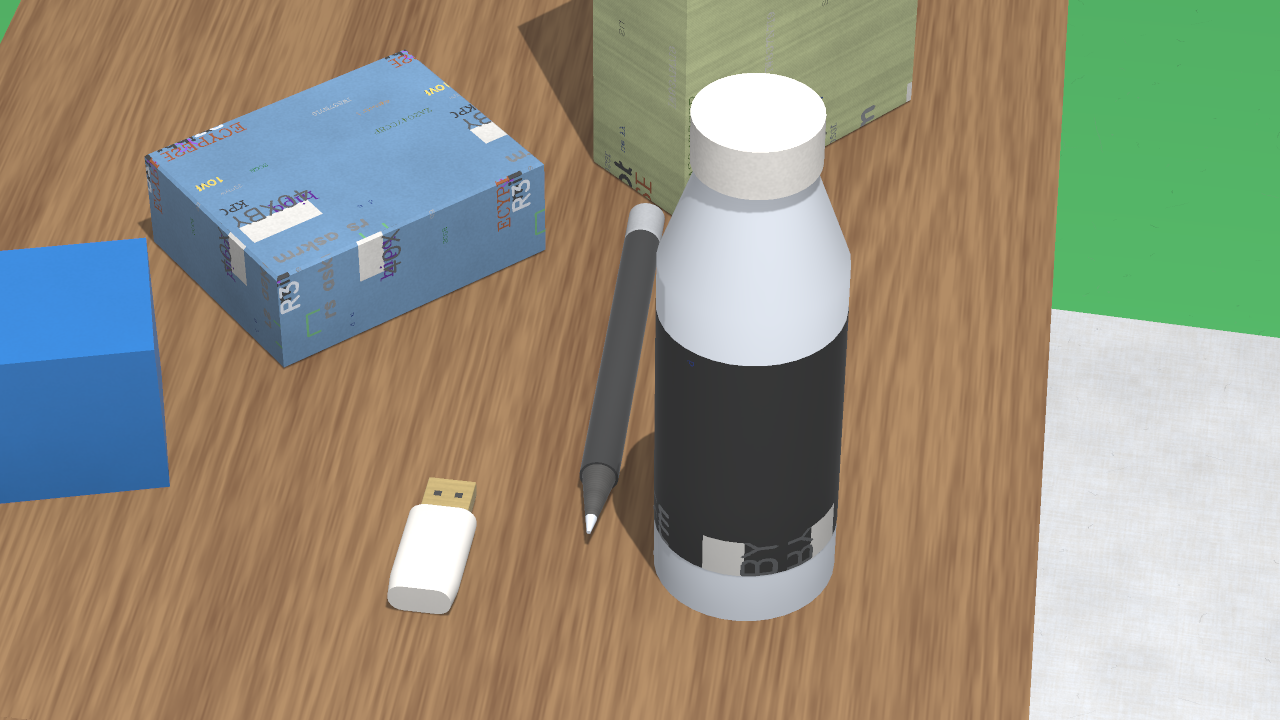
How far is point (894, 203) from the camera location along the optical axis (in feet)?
3.094

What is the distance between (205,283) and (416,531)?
120mm

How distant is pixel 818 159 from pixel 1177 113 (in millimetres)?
2618

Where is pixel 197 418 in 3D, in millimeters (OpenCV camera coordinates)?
(-114, 15, 872)

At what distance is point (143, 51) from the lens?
0.998 m

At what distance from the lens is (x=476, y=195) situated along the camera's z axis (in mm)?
897

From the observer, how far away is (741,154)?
2.413ft

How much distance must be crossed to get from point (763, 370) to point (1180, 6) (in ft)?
9.064

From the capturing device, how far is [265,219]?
34.90 inches

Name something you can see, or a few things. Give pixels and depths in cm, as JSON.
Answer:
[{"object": "plug", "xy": [434, 548], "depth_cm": 82.2}, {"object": "box", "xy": [346, 205], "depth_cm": 89.1}]

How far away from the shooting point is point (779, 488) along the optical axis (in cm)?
78.9

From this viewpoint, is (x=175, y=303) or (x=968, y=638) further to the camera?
(x=175, y=303)

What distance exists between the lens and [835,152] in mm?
961

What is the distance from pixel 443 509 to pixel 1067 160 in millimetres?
2471

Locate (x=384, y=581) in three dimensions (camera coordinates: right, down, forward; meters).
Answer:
(-0.062, 0.054, 0.826)

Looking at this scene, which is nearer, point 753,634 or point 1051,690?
point 753,634

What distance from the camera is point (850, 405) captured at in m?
0.877
